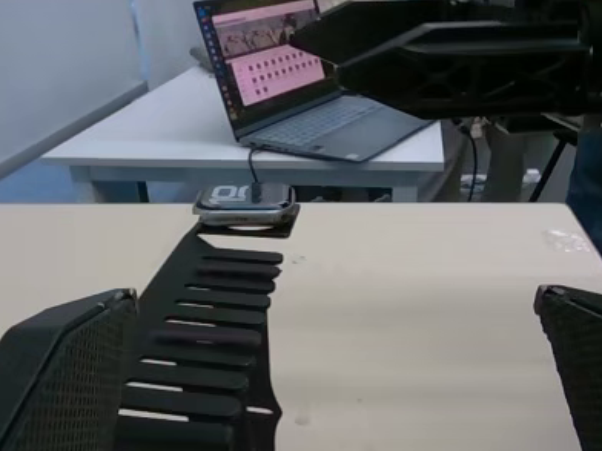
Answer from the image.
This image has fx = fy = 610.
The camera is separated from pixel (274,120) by 1030 mm.
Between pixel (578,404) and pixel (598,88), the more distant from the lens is pixel (598,88).
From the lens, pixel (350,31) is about 239 mm away.
